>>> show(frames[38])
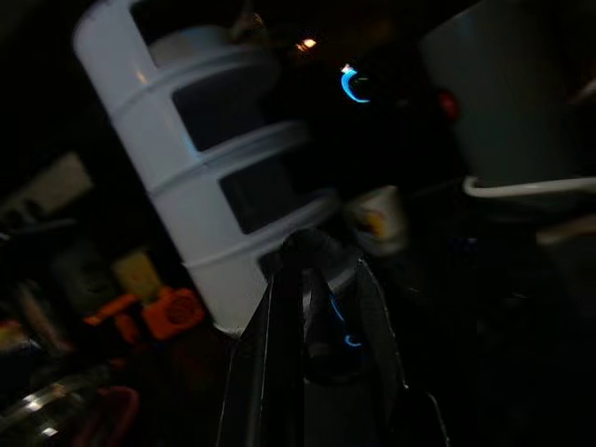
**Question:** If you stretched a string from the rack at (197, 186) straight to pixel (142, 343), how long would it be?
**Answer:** Approx. 33.8 cm

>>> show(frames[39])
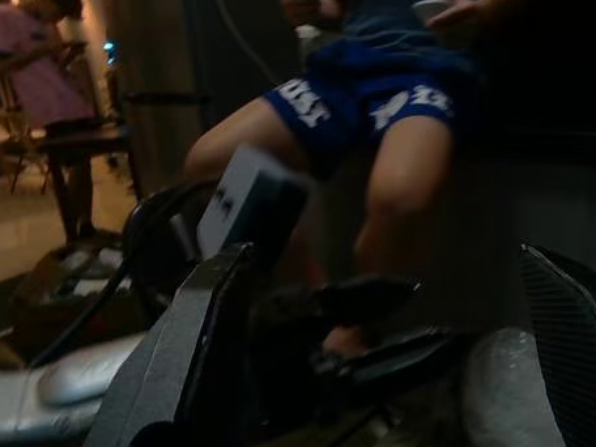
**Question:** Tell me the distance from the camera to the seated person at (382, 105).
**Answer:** Approx. 90.0 cm

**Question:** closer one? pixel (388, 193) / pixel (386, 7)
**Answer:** Pixel (388, 193)

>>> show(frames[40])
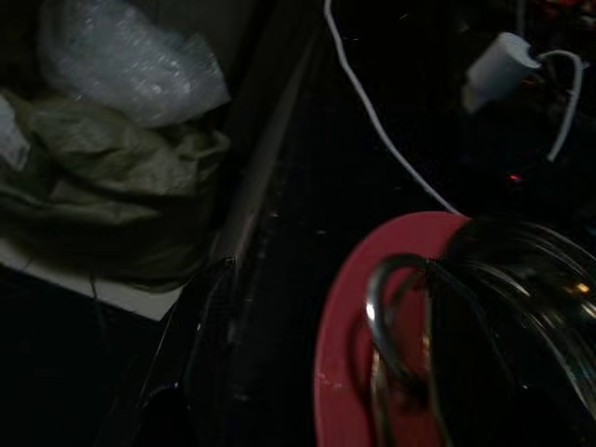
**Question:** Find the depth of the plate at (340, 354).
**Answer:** Approx. 15.1 cm

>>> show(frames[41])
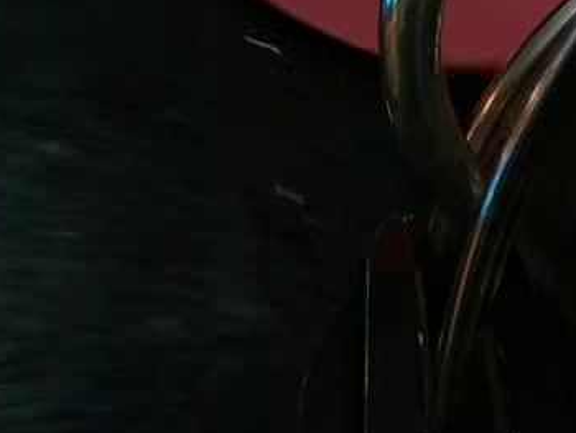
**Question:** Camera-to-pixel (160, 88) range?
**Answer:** Approx. 20.2 cm

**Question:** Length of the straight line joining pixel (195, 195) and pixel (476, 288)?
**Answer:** Approx. 13.0 cm

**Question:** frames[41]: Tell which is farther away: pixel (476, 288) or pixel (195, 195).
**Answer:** Pixel (195, 195)

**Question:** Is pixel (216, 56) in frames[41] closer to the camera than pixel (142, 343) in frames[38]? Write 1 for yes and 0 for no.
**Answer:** 1

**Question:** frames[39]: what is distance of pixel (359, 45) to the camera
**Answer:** Approx. 94.5 cm

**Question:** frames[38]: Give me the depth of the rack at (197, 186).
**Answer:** Approx. 43.4 cm

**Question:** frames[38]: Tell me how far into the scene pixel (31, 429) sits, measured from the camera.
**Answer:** Approx. 38.8 cm

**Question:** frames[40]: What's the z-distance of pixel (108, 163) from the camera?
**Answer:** Approx. 66.3 cm

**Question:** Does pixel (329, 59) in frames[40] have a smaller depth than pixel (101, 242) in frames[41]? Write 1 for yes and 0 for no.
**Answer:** 0

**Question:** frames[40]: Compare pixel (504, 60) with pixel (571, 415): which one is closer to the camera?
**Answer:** Pixel (571, 415)

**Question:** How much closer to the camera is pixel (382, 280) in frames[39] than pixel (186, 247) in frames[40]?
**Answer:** 61.3 cm

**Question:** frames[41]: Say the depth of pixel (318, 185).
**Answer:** Approx. 20.1 cm

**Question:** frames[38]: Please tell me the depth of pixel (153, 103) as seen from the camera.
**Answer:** Approx. 42.3 cm

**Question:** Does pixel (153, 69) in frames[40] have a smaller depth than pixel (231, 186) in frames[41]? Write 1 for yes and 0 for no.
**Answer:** 0

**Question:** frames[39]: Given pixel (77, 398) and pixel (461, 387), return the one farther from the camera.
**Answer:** Pixel (461, 387)

